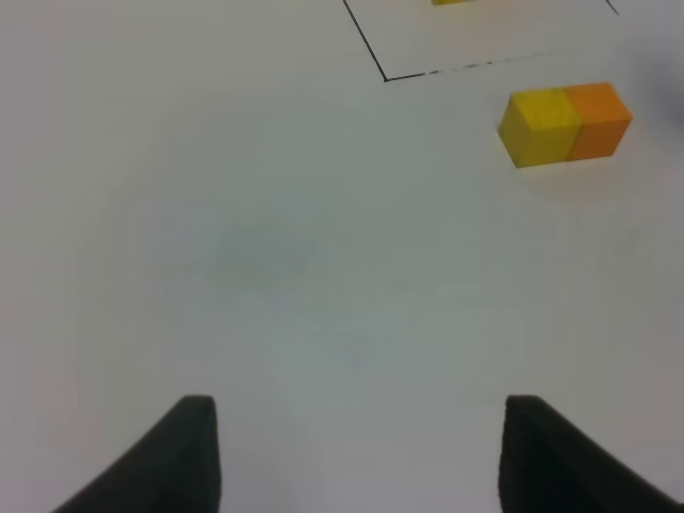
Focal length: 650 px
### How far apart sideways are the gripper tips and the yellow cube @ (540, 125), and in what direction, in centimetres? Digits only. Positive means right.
+13.2

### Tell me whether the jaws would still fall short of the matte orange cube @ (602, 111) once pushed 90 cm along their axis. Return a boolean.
False

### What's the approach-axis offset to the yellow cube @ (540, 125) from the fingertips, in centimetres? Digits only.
35.0

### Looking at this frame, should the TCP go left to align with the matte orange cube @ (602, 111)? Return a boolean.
False

